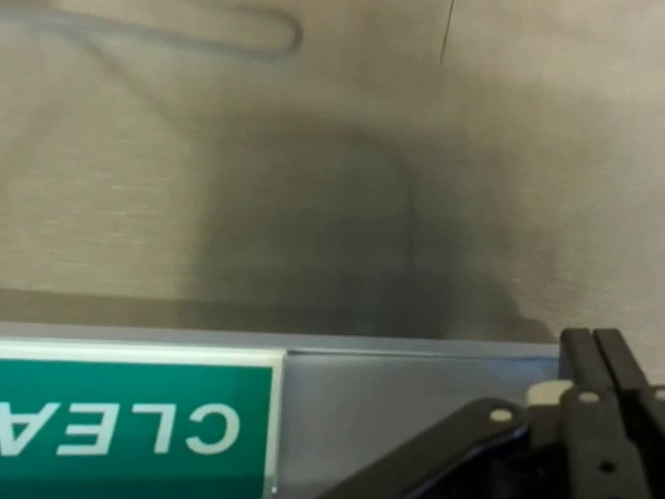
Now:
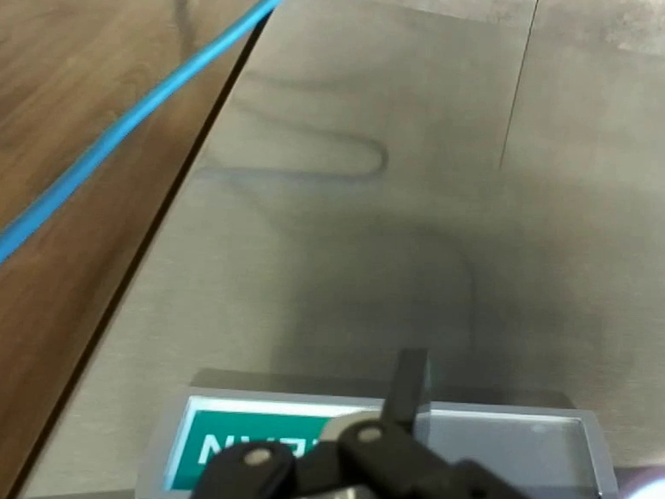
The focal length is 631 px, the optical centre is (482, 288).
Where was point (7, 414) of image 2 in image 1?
out of view
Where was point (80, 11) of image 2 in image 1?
out of view
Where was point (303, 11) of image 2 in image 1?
out of view
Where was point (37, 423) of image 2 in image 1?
out of view
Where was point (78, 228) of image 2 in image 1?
out of view
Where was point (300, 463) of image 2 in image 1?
on the gripper
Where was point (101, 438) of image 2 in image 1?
out of view
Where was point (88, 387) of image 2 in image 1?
out of view
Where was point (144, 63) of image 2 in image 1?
out of view
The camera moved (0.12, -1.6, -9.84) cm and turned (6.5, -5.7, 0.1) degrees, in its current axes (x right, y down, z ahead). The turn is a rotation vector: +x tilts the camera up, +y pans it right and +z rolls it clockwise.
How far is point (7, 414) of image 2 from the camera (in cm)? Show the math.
Match in image 1: out of view, so can't triangulate
Depth by eye ≈ 24.2 cm
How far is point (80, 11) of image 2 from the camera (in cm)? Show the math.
Match in image 1: out of view, so can't triangulate
Depth by eye ≈ 53.6 cm
